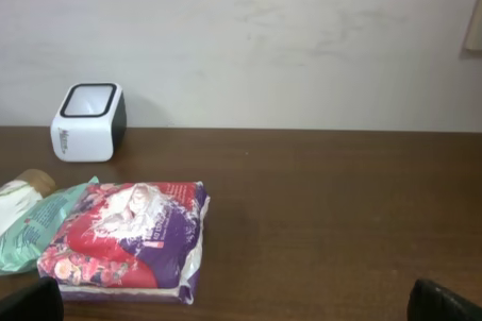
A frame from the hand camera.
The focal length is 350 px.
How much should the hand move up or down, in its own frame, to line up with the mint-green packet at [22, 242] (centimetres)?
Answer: down by 11.1
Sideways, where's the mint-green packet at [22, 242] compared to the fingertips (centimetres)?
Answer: left by 18.3
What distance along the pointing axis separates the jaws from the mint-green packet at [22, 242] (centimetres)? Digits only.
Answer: 17.4
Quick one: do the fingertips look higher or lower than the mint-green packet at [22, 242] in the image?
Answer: lower
